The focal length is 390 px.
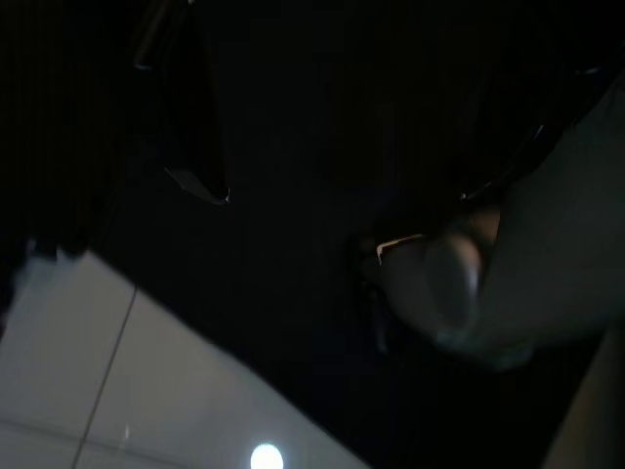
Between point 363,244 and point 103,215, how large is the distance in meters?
0.402

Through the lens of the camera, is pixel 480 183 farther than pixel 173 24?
Yes

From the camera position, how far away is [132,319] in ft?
1.879

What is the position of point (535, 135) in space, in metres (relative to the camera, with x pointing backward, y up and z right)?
(-0.080, 0.023, 0.047)

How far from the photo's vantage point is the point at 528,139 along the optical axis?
0.265ft

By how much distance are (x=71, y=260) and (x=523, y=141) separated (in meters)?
0.640

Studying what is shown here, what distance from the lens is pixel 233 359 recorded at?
0.584 m

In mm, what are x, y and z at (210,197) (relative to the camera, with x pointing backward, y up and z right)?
(-109, 13, -28)

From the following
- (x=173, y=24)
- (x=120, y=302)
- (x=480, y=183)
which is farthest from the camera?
(x=120, y=302)

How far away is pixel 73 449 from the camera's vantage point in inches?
20.77

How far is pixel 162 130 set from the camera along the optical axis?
77mm

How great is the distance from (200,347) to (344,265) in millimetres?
252

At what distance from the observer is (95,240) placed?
1.904 feet

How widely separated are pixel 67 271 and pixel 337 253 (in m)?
0.408

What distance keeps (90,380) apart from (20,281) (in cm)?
17.6

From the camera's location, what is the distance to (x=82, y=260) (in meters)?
0.580

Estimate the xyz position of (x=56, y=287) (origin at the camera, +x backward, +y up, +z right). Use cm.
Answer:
(-57.0, -6.6, -37.5)

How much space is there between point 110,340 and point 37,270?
15.2 centimetres

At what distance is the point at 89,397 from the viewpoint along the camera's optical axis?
0.547m

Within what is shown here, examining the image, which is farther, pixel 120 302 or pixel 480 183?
pixel 120 302

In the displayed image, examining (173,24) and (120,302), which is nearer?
(173,24)

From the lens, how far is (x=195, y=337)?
0.581m

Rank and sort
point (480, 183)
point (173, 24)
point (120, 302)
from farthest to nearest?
point (120, 302) > point (480, 183) > point (173, 24)
